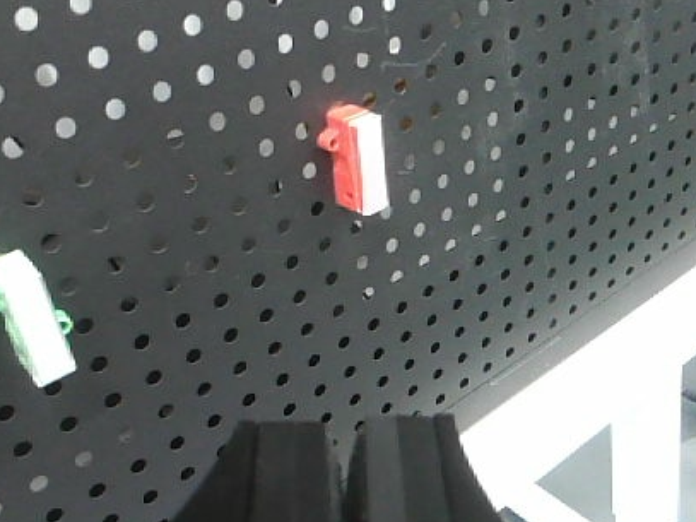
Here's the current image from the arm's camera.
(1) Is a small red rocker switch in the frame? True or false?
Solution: true
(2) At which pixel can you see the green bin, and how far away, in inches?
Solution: not in the image
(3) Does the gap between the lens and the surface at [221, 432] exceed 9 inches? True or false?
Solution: true
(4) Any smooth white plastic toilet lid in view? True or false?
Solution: false
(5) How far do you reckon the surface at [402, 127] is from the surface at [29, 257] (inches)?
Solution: 6.0
